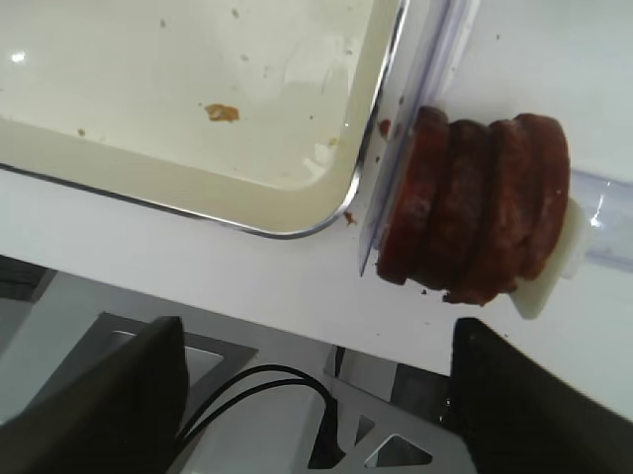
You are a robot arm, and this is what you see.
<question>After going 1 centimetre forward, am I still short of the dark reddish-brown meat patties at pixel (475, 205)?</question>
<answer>yes</answer>
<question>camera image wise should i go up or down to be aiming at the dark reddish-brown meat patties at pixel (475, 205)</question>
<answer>up</answer>
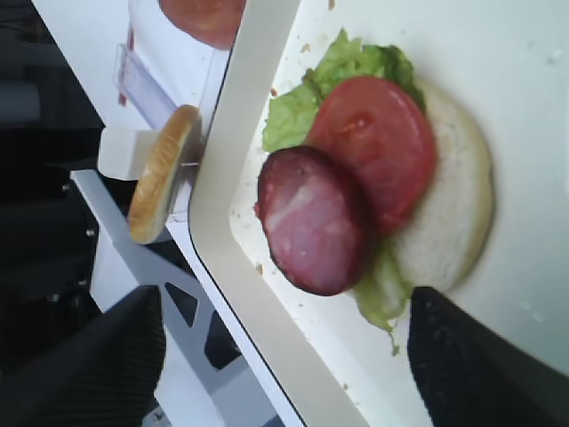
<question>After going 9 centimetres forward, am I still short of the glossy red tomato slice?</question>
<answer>no</answer>
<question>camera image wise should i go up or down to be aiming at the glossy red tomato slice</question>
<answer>up</answer>
